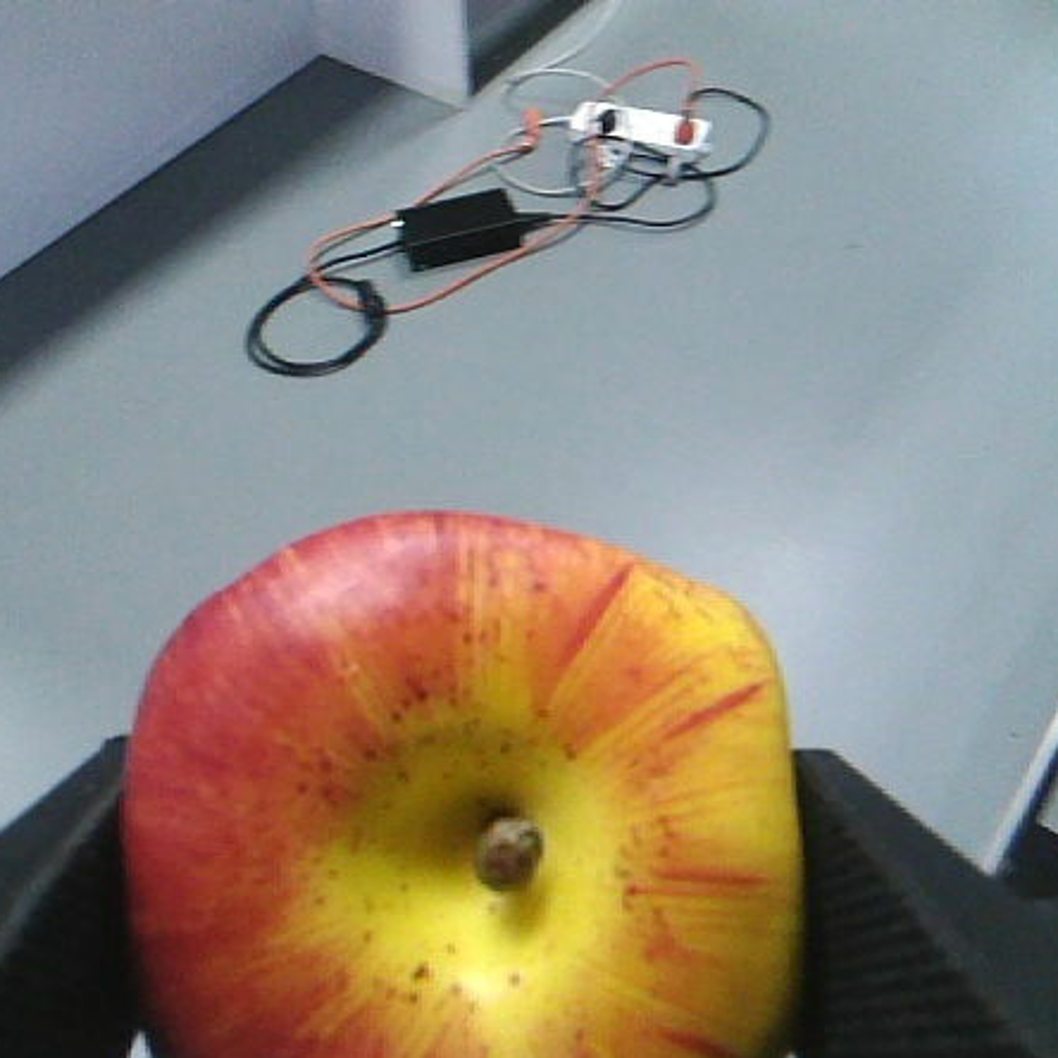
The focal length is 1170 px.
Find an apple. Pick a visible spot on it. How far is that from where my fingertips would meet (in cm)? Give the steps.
Where the fingertips would meet: pixel (479, 829), depth ≈ 12.0 cm
Apple: pixel (463, 835), depth ≈ 10.3 cm
Forward = object depth − fingertip depth = 10.3 − 12.0 = -1.7 cm
Right of the fingertips ≈ -0.1 cm
Down from the fingertips ≈ -0.4 cm
Distance = √(forward² + right² + down²) = √((-1.7)² + (-0.1)² + (-0.4)²) = 1.7 cm
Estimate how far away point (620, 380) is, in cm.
158.6
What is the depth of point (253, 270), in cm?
174.4
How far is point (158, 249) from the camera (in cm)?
178.4
